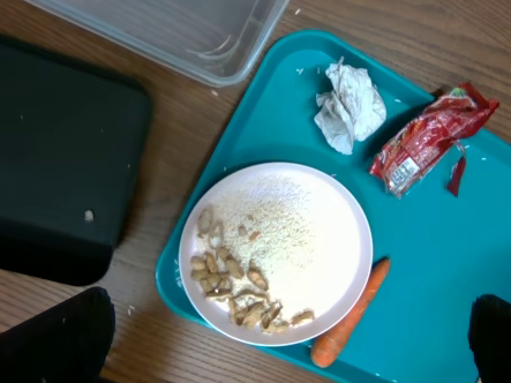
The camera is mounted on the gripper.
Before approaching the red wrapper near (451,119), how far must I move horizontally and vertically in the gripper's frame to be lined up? Right 15.0 cm, down 3.5 cm
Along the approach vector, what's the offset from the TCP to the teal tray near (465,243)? 26.1 cm
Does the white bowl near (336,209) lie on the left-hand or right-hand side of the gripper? Right
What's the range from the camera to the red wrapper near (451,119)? 35.3 cm
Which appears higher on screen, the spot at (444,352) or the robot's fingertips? The robot's fingertips
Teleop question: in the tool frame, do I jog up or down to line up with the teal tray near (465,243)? Down
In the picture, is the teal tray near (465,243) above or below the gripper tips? Above
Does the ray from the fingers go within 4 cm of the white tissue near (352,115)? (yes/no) No
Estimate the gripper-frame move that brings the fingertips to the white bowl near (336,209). Right 4.2 cm, down 11.9 cm, forward 24.6 cm
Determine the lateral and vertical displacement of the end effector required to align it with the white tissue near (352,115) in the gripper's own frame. Right 5.2 cm, down 2.4 cm
